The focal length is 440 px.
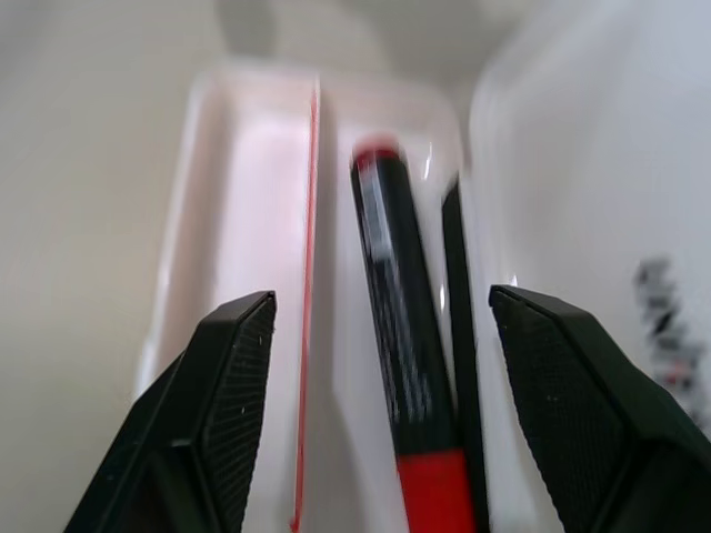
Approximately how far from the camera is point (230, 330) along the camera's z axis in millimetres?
75

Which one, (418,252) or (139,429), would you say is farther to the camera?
(418,252)

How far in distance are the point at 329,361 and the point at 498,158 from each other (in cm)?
8.4

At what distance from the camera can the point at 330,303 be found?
13.7cm

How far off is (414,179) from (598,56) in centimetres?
6.6

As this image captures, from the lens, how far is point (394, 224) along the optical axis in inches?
5.23

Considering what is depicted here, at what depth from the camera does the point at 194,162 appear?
0.14 metres

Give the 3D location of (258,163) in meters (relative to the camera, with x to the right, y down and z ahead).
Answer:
(-0.031, -0.034, 0.147)

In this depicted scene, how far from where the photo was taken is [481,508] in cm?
11.6

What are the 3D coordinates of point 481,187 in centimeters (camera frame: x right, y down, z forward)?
(4.3, -2.6, 14.2)

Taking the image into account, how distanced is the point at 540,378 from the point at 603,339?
14 mm

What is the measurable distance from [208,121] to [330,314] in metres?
0.07

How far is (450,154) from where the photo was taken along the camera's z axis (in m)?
0.15

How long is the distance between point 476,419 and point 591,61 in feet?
0.33

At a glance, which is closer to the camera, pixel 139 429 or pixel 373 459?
pixel 139 429

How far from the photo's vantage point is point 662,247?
0.09 metres

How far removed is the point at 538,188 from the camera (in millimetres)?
125

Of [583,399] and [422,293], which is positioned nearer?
[583,399]

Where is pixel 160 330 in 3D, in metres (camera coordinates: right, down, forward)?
(-0.056, 0.019, 0.128)

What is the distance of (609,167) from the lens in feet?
0.34

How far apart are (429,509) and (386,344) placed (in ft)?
0.14
